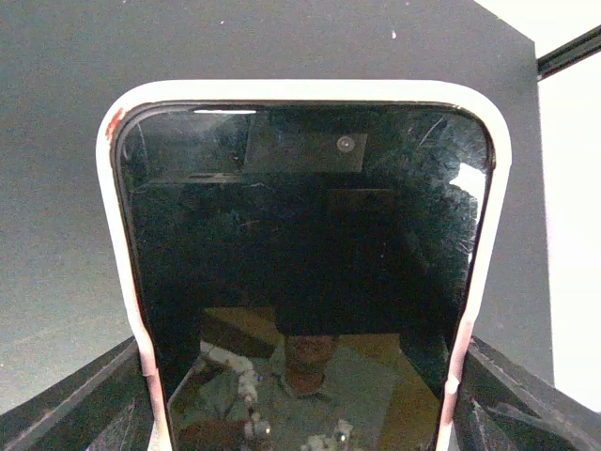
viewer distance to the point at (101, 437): 3 in.
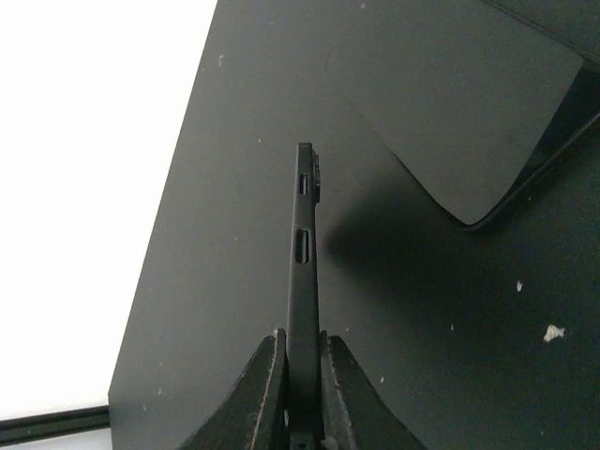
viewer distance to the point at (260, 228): 11 in.
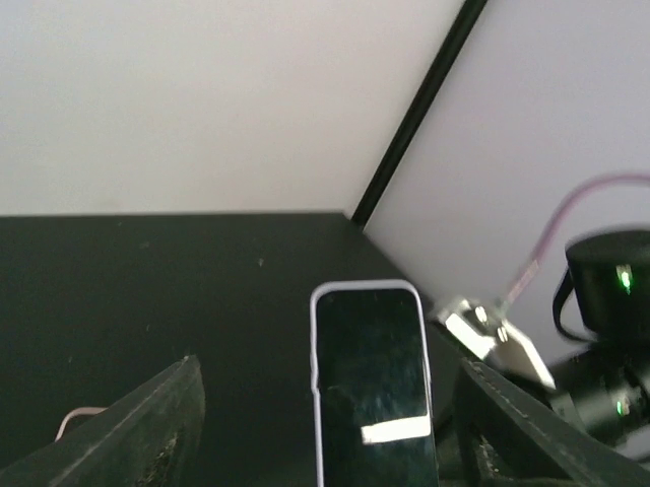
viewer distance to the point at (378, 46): 27 in.
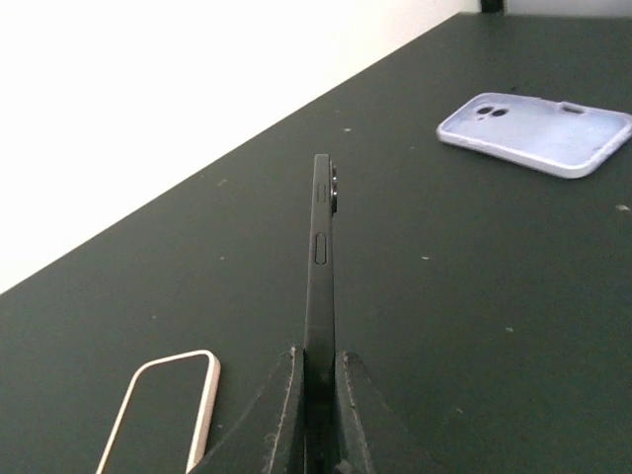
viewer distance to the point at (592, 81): 15 in.
